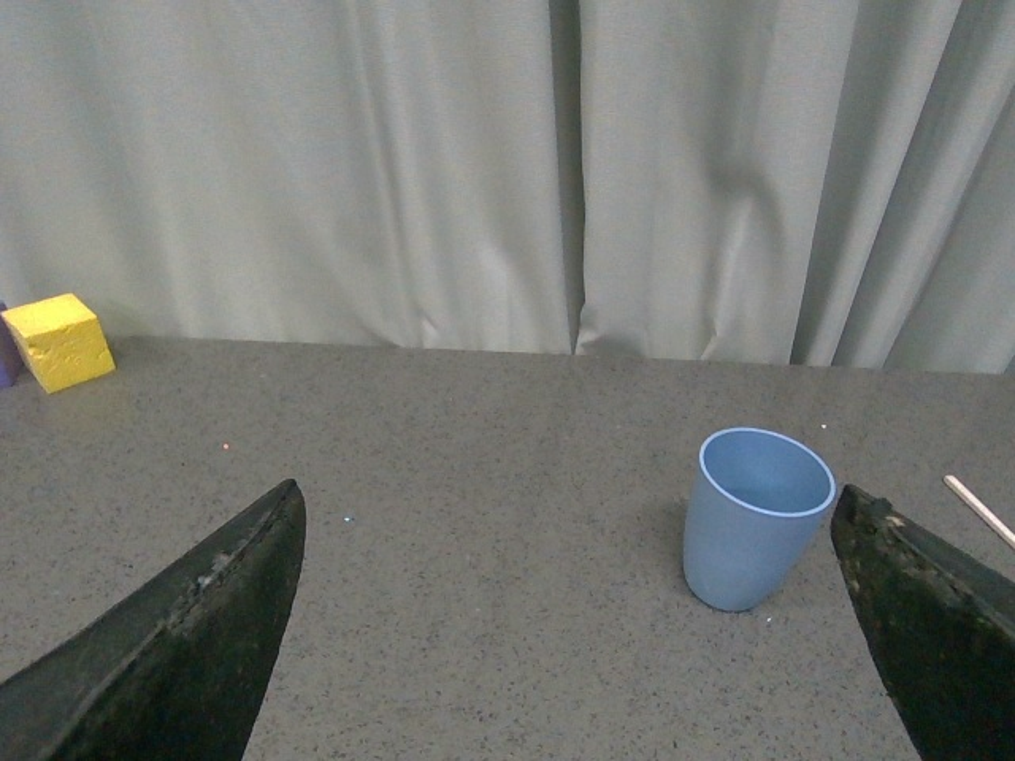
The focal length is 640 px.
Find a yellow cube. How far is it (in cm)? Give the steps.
Location: (59, 340)
Opposite edges: (44, 300), (75, 383)
Size in pixels = √((75 − 44)² + (383 − 300)²) = 89 px
True size ≈ 8.1 cm
Distance = focal length × true size ÷ size in pixels = 640 × 8.1 ÷ 89 = 58.2 cm
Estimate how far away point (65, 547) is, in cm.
42.5
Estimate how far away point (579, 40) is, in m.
0.503
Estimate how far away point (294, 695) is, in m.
0.353
